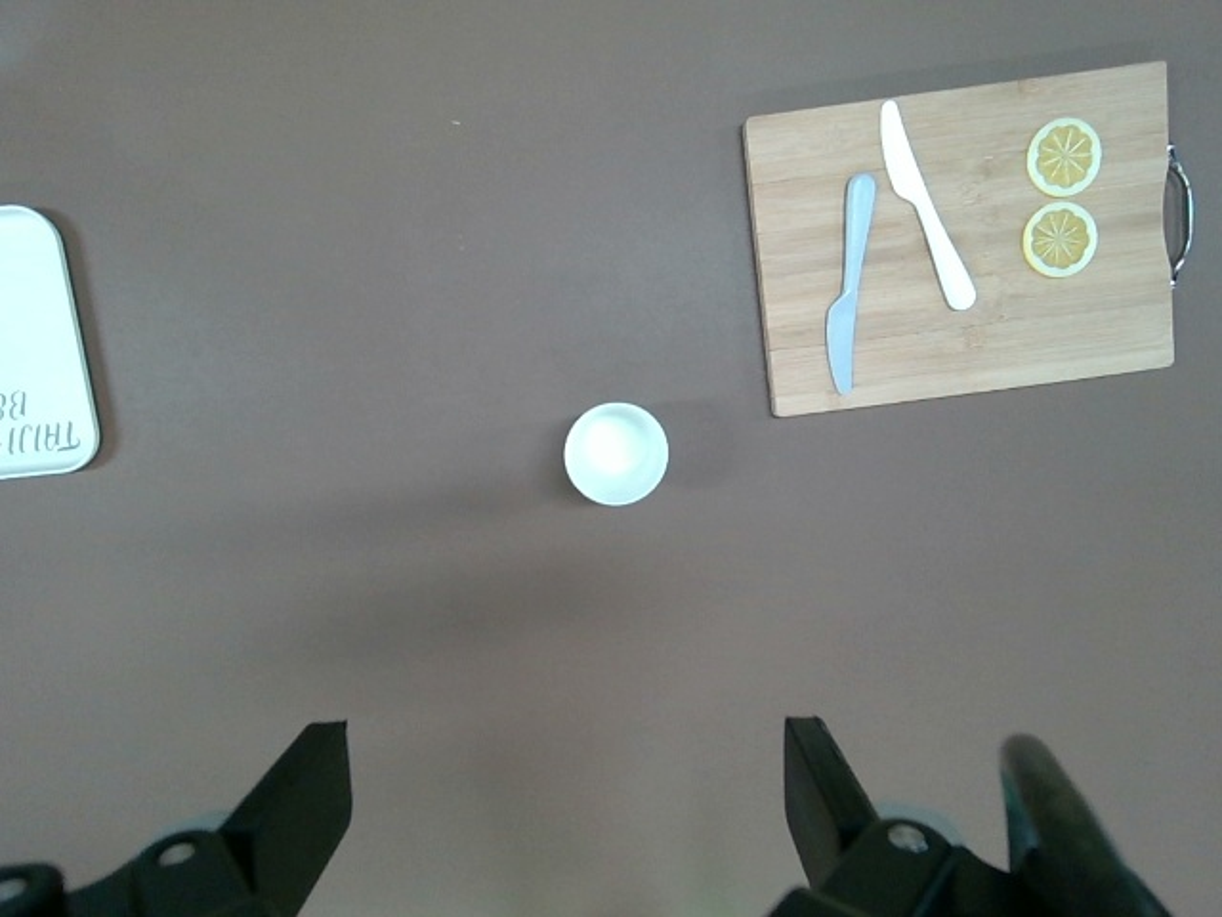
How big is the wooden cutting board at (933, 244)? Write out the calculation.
True size ≈ 33.5 cm
Edges: (756, 268), (1165, 214)
Apparent size = sqrt((1165 - 756)^2 + (268 - 214)^2) = 413 px
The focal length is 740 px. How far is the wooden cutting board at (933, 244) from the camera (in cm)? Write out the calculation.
Distance from the camera = focal length * true size / apparent size = 740 * 33.5 / 413 = 60.0 cm
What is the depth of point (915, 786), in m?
0.665
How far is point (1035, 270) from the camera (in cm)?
59.8
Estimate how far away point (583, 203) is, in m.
0.603
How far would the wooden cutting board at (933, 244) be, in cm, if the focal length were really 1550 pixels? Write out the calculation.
Distance from the camera = focal length * true size / apparent size = 1550 * 33.5 / 413 = 125.7 cm
